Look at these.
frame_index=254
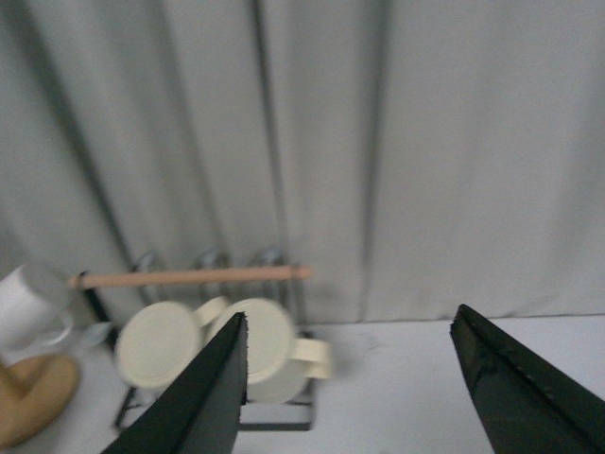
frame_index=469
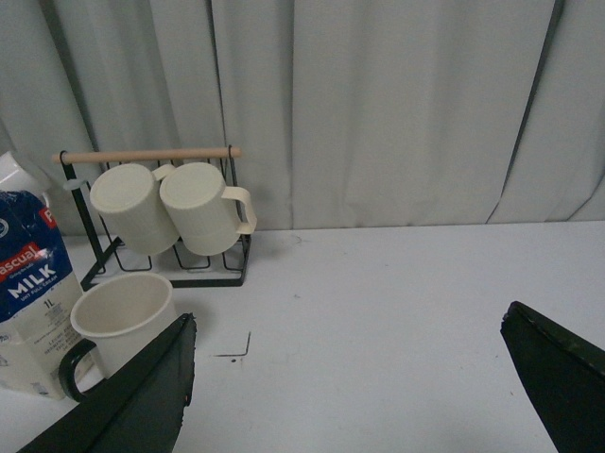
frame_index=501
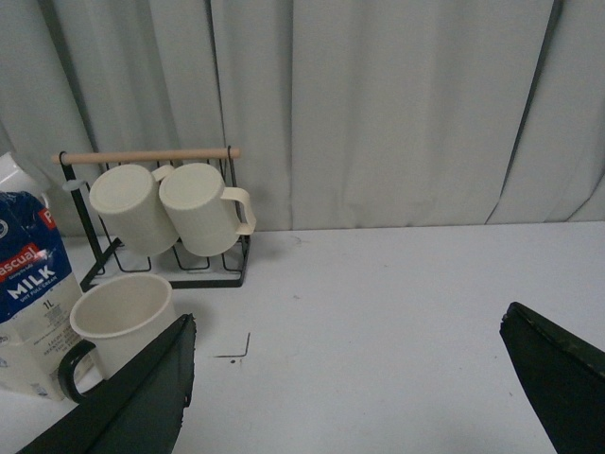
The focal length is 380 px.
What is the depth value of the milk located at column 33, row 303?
32.3 cm
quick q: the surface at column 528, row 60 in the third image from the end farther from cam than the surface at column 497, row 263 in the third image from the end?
no
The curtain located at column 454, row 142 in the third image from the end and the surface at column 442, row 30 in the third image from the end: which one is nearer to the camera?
the surface at column 442, row 30 in the third image from the end
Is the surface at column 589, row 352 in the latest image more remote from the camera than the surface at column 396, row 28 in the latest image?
no
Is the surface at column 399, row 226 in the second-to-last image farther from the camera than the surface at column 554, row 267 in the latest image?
yes
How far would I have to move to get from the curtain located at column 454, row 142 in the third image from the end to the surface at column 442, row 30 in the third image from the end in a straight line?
8.9 cm
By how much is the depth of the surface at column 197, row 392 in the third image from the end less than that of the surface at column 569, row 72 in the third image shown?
41.3 cm
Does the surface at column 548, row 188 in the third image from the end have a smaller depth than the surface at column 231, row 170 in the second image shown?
yes
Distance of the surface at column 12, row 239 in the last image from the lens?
29.9 cm
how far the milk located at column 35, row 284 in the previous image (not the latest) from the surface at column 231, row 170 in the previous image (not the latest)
25.5 cm
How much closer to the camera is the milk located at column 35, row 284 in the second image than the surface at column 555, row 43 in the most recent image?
14.5 cm
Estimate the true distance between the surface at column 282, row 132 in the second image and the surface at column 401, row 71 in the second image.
17.8 cm
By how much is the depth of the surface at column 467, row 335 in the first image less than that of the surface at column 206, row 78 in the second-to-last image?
38.8 cm
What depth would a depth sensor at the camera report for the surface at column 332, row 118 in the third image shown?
52.0 cm
